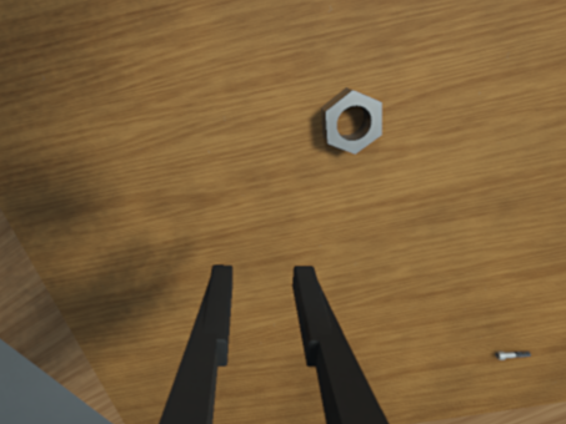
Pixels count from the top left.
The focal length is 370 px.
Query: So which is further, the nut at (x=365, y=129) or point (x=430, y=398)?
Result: point (x=430, y=398)
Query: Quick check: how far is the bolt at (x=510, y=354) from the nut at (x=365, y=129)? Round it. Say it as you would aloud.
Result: twenty-five centimetres
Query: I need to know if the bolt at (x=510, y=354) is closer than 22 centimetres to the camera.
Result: no
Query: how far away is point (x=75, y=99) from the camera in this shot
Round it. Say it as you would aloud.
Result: twenty-two centimetres
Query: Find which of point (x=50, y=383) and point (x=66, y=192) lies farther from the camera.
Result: point (x=50, y=383)
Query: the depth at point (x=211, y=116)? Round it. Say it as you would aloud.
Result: twenty-three centimetres
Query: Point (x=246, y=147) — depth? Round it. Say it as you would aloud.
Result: twenty-four centimetres
